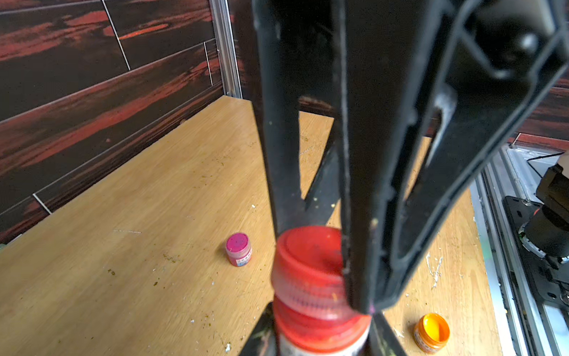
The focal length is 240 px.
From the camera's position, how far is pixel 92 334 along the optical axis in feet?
1.03

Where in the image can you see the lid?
(310, 269)

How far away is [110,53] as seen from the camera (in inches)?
18.52

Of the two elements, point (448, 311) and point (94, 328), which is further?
point (94, 328)

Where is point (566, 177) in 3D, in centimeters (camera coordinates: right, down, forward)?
(36.9, -0.1, 26.7)

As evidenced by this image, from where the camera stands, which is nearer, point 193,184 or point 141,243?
point 141,243

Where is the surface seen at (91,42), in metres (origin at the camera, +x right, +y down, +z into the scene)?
(-0.312, -0.209, 0.441)

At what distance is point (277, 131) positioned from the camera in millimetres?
76

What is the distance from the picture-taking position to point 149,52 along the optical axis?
53.4 cm

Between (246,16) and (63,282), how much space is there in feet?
1.45

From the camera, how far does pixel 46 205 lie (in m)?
0.45

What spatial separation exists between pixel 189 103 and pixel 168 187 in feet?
0.88

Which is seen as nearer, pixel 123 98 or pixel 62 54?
pixel 62 54

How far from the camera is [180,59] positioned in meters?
0.60

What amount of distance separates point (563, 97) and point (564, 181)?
33.4cm

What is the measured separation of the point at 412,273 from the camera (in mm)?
61

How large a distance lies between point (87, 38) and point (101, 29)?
28 millimetres

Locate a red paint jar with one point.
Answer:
[318,345]

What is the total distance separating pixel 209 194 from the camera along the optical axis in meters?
0.47
